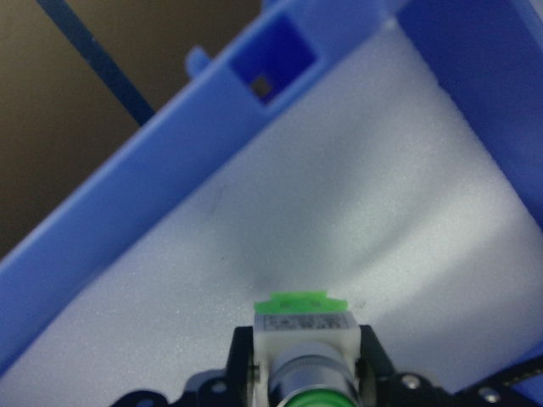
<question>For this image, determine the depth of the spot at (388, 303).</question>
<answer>Approximately 21.3 cm.</answer>
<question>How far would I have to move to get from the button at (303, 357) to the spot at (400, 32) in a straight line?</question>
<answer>Approximately 14.9 cm.</answer>
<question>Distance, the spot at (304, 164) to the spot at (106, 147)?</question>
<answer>Approximately 9.6 cm.</answer>
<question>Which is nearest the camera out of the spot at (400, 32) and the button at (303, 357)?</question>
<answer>The button at (303, 357).</answer>
